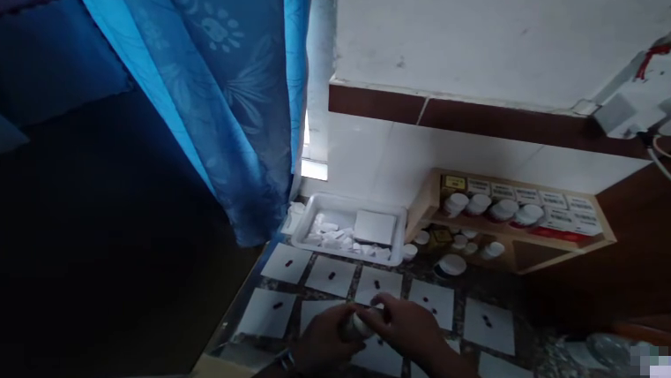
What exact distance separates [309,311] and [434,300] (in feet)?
0.92

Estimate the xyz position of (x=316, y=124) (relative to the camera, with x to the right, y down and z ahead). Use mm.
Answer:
(-45, -205, 636)

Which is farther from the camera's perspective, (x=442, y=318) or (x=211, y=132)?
(x=442, y=318)

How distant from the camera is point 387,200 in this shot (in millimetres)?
740

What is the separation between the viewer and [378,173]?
65.7 centimetres

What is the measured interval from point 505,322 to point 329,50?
81.9 centimetres

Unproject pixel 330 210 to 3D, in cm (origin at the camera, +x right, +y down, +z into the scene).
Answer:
(-1.4, 7.6, 83.0)

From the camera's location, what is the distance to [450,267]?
0.67m

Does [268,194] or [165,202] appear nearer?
[268,194]

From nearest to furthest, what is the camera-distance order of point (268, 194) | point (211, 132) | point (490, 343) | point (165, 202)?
point (211, 132), point (490, 343), point (268, 194), point (165, 202)

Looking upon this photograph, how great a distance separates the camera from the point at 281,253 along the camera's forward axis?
2.502 feet

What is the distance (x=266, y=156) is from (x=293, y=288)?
0.43 metres

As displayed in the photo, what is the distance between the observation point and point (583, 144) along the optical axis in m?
0.41

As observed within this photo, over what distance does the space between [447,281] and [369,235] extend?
0.717ft

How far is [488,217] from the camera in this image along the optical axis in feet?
1.86

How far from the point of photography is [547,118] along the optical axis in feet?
1.30

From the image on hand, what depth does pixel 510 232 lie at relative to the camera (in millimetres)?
580

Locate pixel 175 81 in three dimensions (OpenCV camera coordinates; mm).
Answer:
(-236, -209, 381)

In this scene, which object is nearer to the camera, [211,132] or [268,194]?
[211,132]

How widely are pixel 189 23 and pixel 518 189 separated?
62.2cm

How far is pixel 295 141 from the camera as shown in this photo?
546 mm

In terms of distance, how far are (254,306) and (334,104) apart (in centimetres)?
78.4

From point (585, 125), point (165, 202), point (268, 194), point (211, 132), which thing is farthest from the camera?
point (165, 202)
